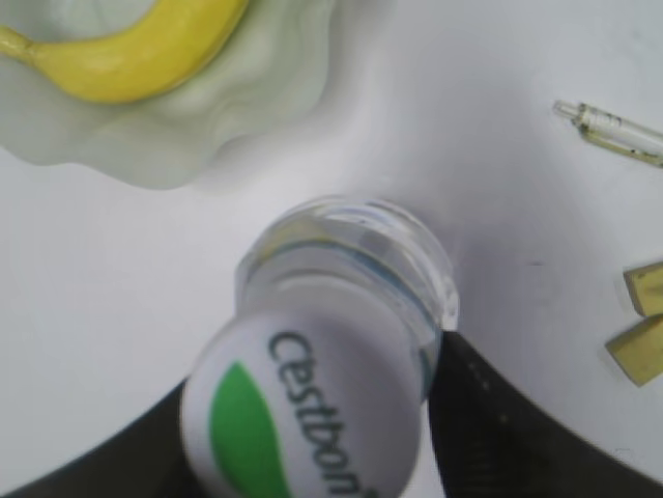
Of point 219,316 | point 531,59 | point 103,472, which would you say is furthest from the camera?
point 219,316

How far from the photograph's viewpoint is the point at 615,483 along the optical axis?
0.063m

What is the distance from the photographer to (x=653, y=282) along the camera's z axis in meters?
0.247

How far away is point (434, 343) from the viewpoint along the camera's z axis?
11.0 centimetres

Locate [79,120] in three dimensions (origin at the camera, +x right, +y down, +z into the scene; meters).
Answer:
(-0.126, -0.055, 0.257)

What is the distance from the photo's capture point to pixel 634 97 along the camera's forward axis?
24.8 centimetres

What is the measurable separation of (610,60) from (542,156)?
2.12 inches

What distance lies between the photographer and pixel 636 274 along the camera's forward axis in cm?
25.1

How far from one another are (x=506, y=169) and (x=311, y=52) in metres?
0.114

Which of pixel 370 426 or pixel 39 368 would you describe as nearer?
pixel 370 426

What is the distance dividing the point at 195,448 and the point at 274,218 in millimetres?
211

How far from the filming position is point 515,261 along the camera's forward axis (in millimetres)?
265

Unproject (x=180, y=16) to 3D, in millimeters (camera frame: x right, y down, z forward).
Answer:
(-70, -99, 237)

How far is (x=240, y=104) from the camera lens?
9.72 inches

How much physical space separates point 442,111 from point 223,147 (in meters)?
0.119

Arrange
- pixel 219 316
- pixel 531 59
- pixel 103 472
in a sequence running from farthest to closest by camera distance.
pixel 219 316 > pixel 531 59 > pixel 103 472

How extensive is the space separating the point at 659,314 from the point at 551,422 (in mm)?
215

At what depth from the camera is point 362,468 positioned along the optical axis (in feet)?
0.230

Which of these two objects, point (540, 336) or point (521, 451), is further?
point (540, 336)

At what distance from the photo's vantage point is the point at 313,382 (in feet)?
0.227

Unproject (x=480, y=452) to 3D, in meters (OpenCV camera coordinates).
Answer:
(0.024, 0.036, 0.084)
